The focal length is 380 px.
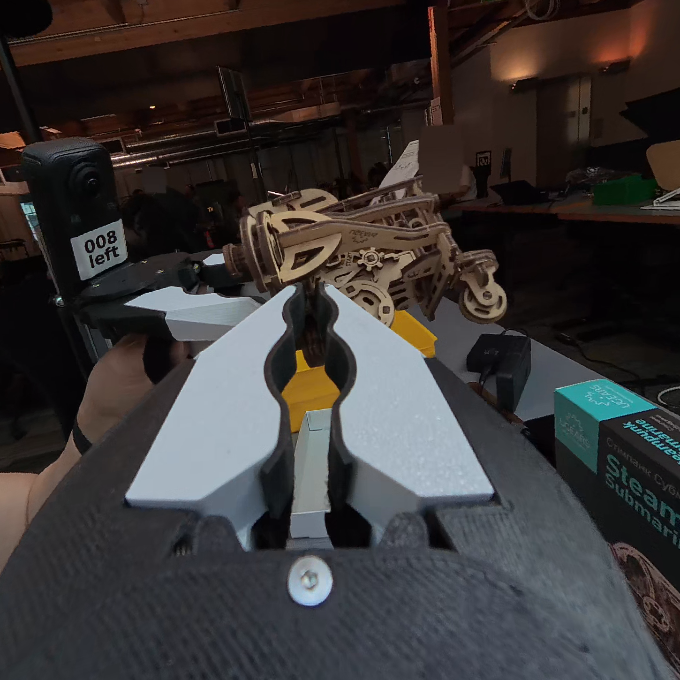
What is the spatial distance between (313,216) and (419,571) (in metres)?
0.131

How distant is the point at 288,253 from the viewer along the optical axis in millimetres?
149

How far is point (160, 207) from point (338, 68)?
3.919 m

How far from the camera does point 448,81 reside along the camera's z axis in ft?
15.542

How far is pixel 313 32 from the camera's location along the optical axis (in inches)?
166.90

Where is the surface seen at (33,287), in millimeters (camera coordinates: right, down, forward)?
(-993, -175, 1143)

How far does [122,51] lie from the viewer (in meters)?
3.942

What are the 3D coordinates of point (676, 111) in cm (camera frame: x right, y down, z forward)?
(126.6, -87.4, 146.9)

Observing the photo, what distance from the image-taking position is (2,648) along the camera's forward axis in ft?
0.155

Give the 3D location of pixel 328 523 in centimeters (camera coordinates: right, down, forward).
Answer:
(-1.5, 17.9, 38.6)

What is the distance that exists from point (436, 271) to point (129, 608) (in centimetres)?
15.9

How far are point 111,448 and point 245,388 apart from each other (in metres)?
0.029

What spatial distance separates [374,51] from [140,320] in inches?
219.02

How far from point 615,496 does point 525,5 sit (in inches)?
249.73

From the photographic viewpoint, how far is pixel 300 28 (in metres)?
4.196

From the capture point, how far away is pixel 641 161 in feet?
8.931

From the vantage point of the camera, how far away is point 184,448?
0.072m

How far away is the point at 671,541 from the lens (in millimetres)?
209
